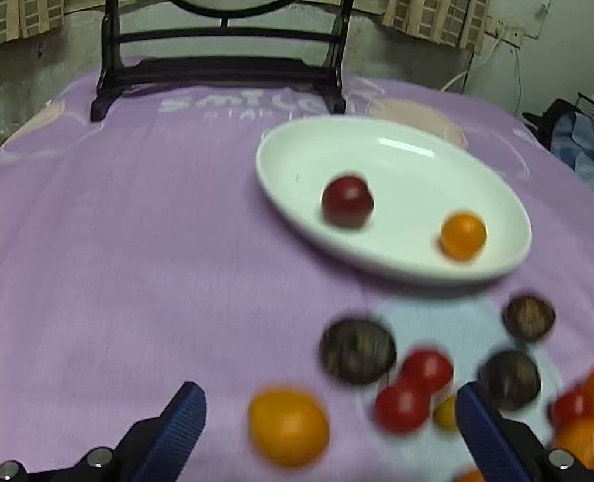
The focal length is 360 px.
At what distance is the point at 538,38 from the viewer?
3.258 ft

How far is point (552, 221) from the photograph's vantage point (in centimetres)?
34.8

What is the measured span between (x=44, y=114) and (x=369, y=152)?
1.472 ft

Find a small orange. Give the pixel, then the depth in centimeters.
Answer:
(462, 235), 24.3 centimeters

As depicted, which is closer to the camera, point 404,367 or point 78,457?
point 78,457

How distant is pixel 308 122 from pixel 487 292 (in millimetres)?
241

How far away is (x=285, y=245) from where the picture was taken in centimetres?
25.6

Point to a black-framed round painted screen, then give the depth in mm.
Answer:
[236, 4], 414 mm

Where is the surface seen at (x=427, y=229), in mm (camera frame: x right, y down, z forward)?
(109, -11, 289)

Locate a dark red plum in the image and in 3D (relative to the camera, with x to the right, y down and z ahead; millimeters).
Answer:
(347,201), at (35, -28, 248)

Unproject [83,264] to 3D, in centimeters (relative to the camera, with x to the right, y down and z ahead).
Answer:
(-14.7, 1.2, 21.5)

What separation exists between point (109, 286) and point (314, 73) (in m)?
0.429

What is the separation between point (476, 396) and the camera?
8.9 cm

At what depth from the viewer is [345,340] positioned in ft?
0.594

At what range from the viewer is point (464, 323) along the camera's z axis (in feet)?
0.727

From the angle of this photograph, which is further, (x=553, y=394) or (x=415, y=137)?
(x=415, y=137)

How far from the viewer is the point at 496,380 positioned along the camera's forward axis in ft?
0.550

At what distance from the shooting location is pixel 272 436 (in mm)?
128

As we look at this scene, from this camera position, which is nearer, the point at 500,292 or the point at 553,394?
the point at 553,394

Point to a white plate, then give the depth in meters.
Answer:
[505, 191], 0.319 meters

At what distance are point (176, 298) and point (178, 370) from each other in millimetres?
48
